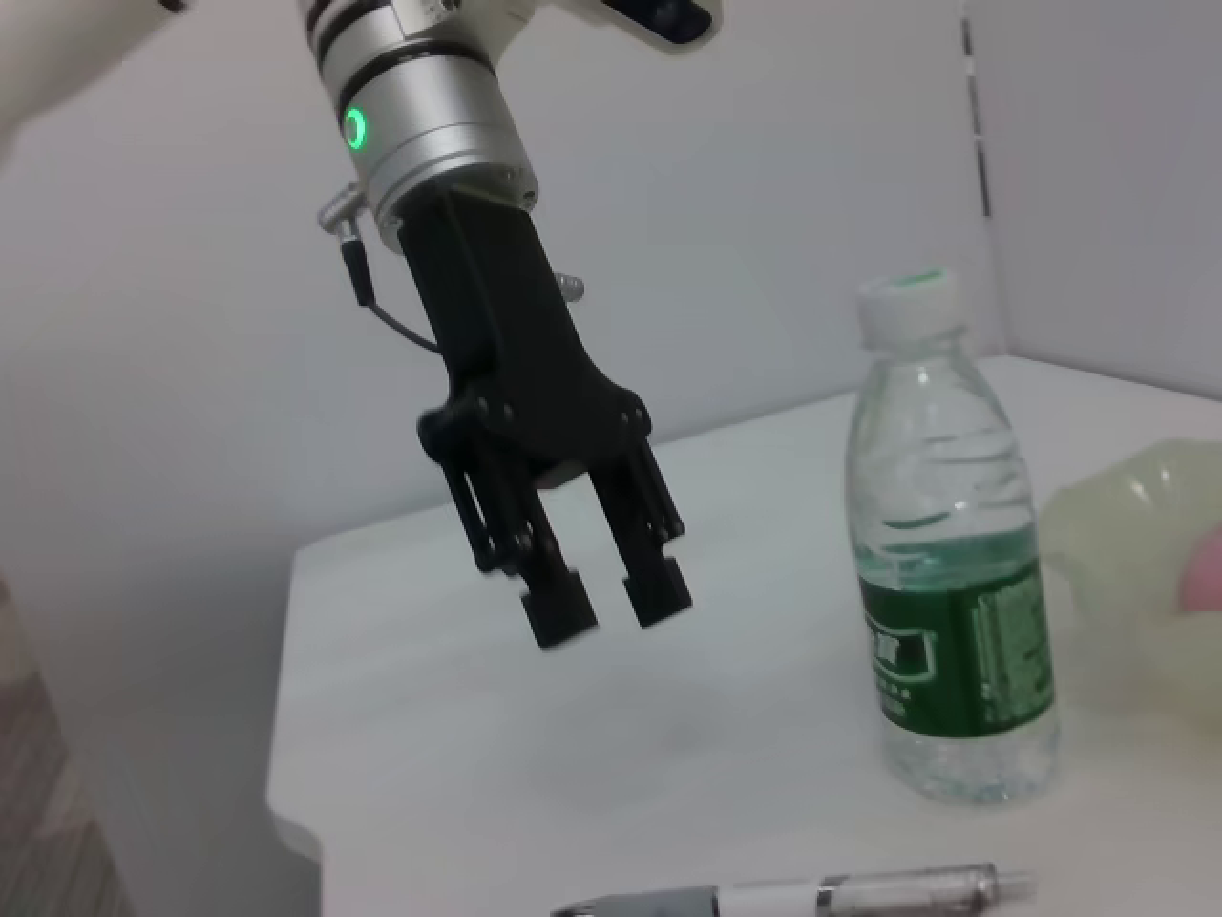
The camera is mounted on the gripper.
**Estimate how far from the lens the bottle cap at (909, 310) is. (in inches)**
roughly 13.9 in

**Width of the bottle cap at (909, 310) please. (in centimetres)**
roughly 1.9 cm

